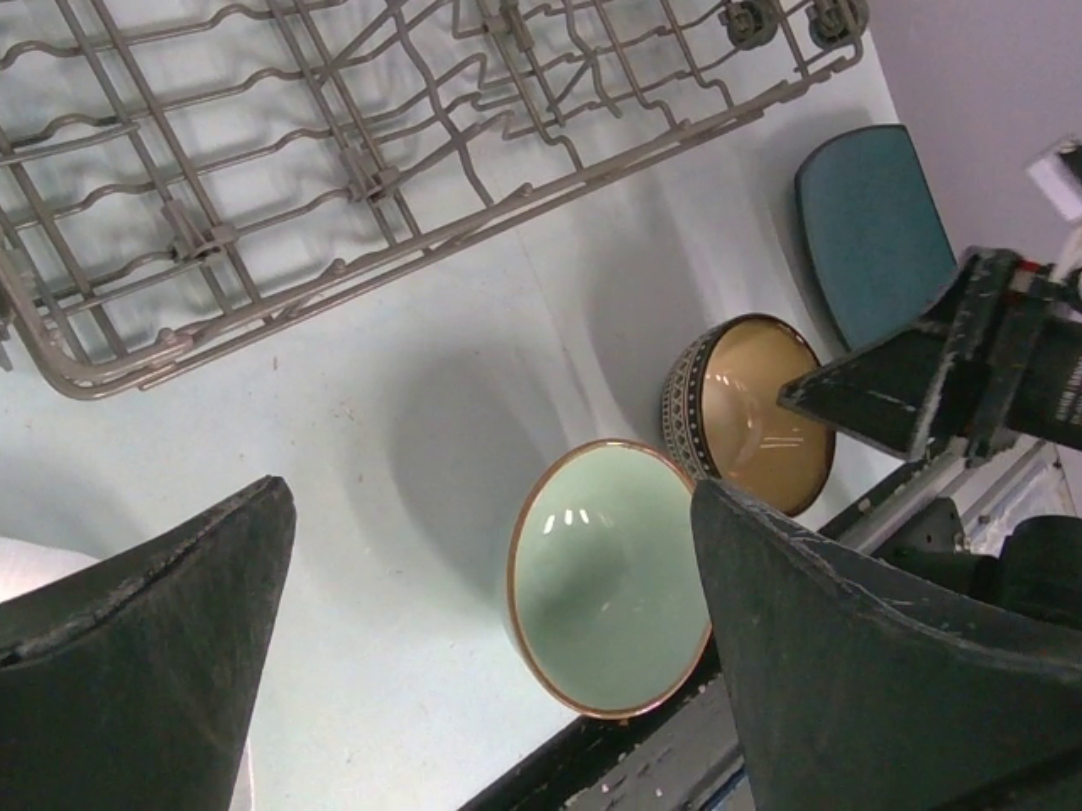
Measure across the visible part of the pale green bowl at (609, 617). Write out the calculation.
Actual span ~ 11.9 cm
Opposite edges: (587, 444), (621, 717)
Span in pixels = sqrt((621 - 587)**2 + (717 - 444)**2) = 275 px
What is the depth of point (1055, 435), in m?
0.314
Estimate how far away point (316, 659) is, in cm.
30.8
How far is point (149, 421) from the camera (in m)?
0.285
